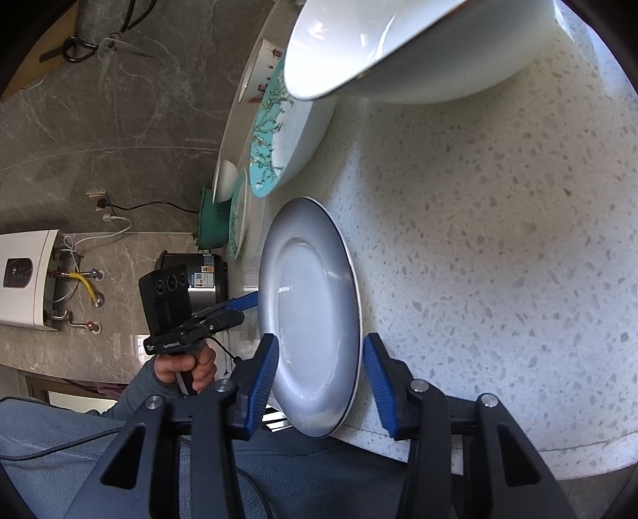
Of the two, pixel (491, 314) and pixel (369, 411), the one nearest the camera is pixel (491, 314).
Between pixel (219, 150) and pixel (505, 323), the nearer to the camera turns out to be pixel (505, 323).
The real-world distance between pixel (219, 150) and pixel (360, 337) is approximately sixty-three centimetres.
In camera coordinates, pixel (492, 216) has a depth of seven centimetres.
Between pixel (360, 337) and pixel (444, 227), the nearer to the camera turns out to be pixel (444, 227).
Measured point to point, pixel (491, 314) and pixel (369, 411) are ten centimetres apart.
